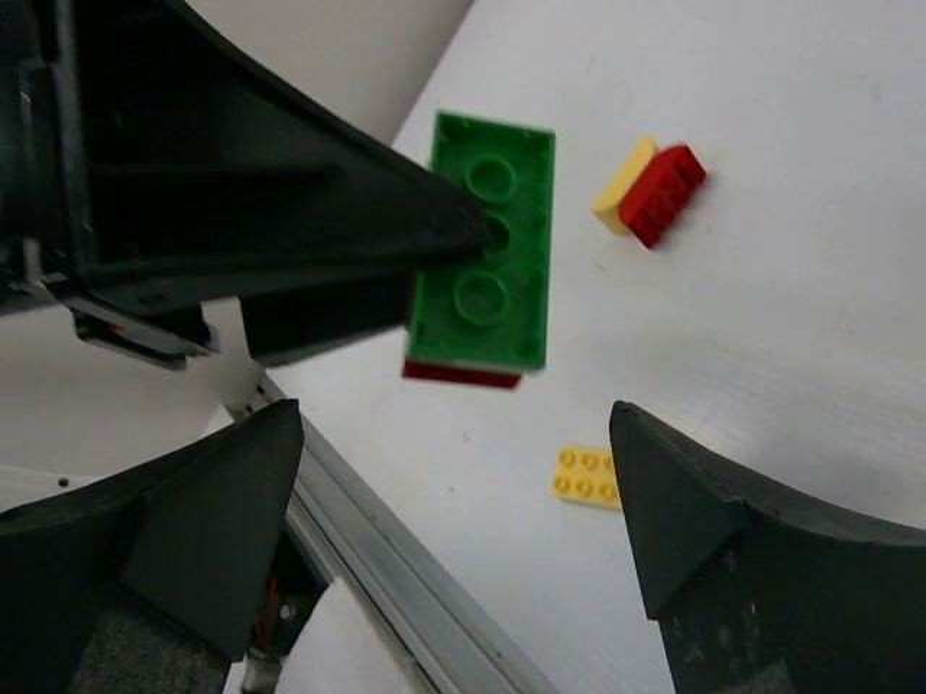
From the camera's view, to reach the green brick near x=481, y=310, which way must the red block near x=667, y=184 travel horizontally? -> left
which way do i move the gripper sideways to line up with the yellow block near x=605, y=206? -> right
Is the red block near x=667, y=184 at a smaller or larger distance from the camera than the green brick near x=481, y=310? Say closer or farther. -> farther
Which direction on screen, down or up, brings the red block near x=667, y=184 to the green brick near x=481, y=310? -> down
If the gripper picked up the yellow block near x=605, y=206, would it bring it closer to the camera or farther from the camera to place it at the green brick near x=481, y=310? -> closer
